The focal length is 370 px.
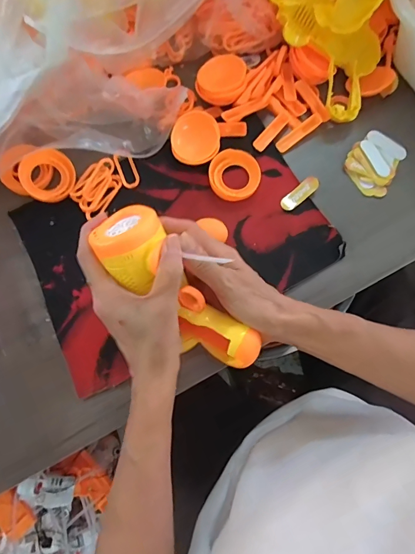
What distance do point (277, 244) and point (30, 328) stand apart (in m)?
0.281

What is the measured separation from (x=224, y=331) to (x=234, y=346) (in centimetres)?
1.5

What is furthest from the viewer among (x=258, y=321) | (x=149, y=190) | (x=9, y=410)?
(x=149, y=190)

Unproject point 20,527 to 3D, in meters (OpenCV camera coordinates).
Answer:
(-0.231, 0.309, 0.456)

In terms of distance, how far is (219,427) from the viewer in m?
0.469

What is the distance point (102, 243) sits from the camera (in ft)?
0.949

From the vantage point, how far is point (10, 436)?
36.3 cm

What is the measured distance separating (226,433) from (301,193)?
311mm

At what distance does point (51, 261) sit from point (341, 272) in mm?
330

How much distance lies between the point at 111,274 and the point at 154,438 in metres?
0.136

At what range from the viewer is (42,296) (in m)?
0.399

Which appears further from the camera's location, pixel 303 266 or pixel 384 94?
pixel 384 94

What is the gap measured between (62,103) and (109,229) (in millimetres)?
204

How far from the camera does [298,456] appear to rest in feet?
0.971

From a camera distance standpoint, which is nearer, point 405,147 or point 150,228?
point 150,228

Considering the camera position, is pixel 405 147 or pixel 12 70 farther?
pixel 405 147

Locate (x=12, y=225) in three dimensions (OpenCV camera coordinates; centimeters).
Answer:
(-22.3, -5.9, 42.1)

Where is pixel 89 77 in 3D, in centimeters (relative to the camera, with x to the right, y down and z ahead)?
(-13.0, -22.0, 40.6)

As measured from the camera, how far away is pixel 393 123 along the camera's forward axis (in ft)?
1.508

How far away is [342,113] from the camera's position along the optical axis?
0.436 metres

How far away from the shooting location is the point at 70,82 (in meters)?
0.398

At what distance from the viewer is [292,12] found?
436 millimetres

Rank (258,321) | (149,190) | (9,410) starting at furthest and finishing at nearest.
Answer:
(149,190), (9,410), (258,321)
